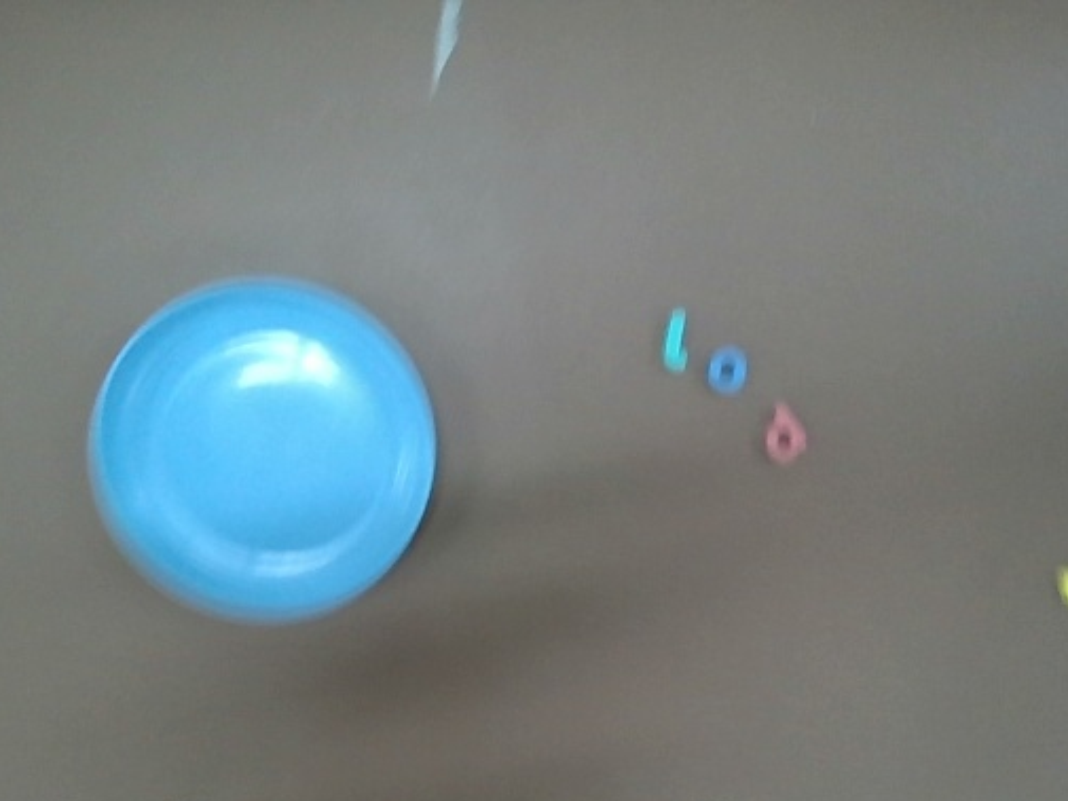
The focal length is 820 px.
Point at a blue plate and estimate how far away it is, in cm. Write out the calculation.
Location: (263, 434)
Endpoints: (89, 450), (434, 450)
Apparent span = 434 - 89 = 345 px
Actual span ≈ 20.0 cm
Depth = focal length * actual span / apparent span = 820 * 20.0 / 345 = 47.5 cm
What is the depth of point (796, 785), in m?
0.59
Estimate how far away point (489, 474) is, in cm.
52.8
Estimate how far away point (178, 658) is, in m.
0.53
